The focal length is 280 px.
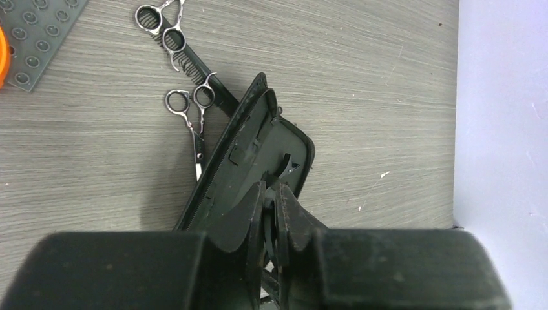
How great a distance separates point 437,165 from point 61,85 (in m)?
0.685

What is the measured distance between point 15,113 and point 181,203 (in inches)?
6.55

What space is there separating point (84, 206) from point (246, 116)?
176 mm

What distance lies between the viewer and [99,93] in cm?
26.6

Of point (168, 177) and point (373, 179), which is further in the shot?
point (373, 179)

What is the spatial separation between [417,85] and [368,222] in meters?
0.304

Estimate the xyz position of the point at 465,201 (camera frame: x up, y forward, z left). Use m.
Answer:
(-0.116, 0.699, -0.485)

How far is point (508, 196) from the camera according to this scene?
627 mm

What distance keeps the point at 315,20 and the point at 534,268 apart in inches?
27.24

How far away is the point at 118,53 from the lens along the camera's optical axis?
274 millimetres

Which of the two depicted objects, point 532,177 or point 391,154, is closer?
point 391,154

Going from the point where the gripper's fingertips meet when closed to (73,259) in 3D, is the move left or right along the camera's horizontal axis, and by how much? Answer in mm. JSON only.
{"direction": "left", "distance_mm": 20}

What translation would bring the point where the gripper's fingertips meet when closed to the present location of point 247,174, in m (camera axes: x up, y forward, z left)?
(-0.006, 0.203, 0.031)

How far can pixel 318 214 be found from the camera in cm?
43.1

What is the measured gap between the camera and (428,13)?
0.588 meters

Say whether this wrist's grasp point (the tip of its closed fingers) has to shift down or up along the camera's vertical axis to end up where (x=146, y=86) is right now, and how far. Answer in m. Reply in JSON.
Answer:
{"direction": "up", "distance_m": 0.091}

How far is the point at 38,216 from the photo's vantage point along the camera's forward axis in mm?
244

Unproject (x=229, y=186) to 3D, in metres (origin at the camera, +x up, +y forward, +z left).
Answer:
(-0.038, 0.340, 0.054)

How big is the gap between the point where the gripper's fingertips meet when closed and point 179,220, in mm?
126

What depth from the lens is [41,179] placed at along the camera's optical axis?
244mm

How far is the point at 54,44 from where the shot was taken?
239 mm

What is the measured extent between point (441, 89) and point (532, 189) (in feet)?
0.938

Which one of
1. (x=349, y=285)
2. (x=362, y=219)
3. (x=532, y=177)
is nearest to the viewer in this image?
(x=349, y=285)

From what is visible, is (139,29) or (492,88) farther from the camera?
(492,88)

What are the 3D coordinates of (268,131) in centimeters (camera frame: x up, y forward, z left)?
(3.1, 36.5, 0.7)

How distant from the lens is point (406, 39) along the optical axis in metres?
0.547

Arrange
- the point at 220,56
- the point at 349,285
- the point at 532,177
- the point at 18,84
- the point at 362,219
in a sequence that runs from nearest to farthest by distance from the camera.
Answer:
1. the point at 349,285
2. the point at 18,84
3. the point at 220,56
4. the point at 362,219
5. the point at 532,177
